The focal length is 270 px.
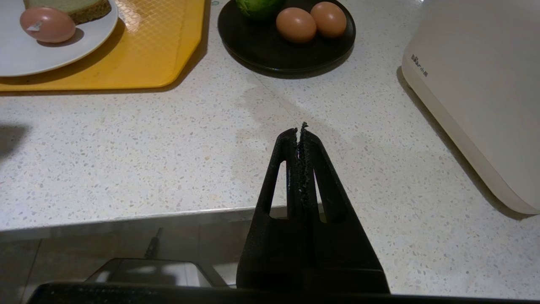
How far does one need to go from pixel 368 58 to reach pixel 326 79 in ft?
0.267

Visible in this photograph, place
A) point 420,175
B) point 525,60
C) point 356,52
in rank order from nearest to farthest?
point 525,60 → point 420,175 → point 356,52

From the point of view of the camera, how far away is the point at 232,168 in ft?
0.975

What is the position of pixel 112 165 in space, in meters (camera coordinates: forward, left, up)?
(0.292, 0.171, -0.012)

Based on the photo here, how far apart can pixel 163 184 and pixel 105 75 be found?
0.183 m

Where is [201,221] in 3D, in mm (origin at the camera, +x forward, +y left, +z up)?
(280, 71, -69)

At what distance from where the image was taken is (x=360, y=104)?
352 mm

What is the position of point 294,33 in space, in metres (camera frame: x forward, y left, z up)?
(0.370, -0.031, 0.164)

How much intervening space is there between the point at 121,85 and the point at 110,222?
6.72 inches

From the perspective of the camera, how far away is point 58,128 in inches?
12.28

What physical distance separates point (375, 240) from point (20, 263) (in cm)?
121.4

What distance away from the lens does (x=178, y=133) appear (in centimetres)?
31.6

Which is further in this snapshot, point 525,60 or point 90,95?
point 90,95

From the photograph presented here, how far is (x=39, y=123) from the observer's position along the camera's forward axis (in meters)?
0.314

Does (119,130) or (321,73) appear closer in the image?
(119,130)

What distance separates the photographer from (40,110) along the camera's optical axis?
322 mm

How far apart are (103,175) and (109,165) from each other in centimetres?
1.2

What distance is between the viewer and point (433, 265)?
25.8cm

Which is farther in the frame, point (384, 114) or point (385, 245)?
point (384, 114)

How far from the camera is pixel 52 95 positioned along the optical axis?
0.334 metres

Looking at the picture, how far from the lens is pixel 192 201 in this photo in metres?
0.277

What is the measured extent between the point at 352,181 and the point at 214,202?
0.150 meters

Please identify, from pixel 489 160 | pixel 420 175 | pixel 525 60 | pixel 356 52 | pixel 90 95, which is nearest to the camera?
pixel 525 60
